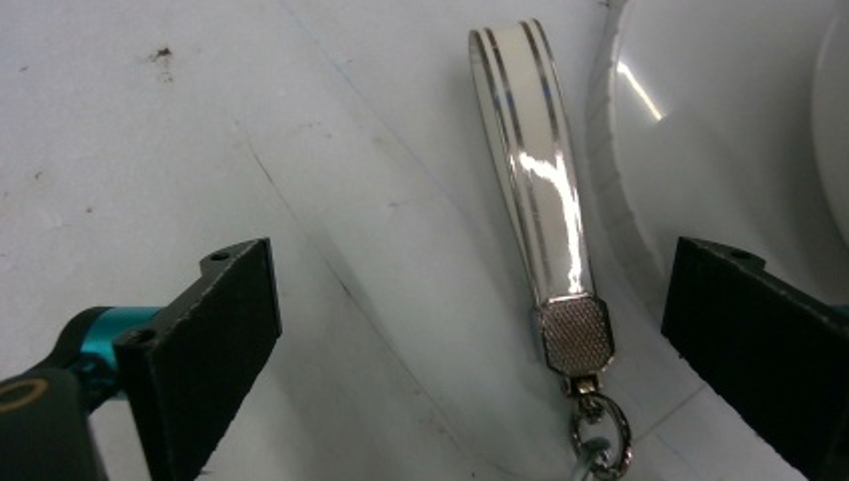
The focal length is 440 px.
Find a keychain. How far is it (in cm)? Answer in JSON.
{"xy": [513, 75], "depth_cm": 10.5}
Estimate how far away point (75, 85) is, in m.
0.132
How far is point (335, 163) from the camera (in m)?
0.122
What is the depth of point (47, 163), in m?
0.127
